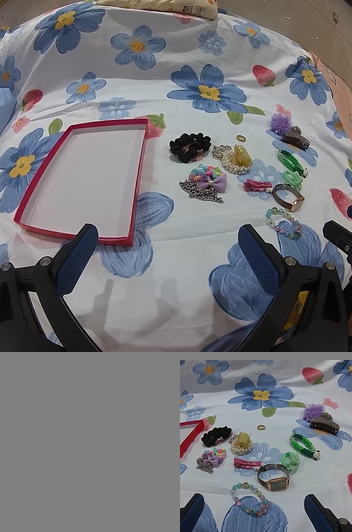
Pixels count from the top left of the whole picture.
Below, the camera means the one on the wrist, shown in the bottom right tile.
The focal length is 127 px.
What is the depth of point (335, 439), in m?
0.284
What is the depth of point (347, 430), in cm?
31.9
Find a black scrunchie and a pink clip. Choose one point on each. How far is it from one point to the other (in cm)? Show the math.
Black scrunchie: at (215, 435), depth: about 33.9 cm
Pink clip: at (246, 463), depth: about 26.4 cm
Gap across the image: about 11.7 cm
Depth gap = 33.9 - 26.4 = 7.5 cm
Distance = sqrt(gap across the image^2 + depth gap^2) = sqrt(11.7^2 + 7.5^2) = 13.9 cm
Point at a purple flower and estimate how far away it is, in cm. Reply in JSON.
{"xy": [313, 411], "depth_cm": 35.6}
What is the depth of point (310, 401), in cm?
46.5
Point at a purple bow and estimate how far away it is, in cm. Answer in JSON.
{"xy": [215, 460], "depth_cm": 27.5}
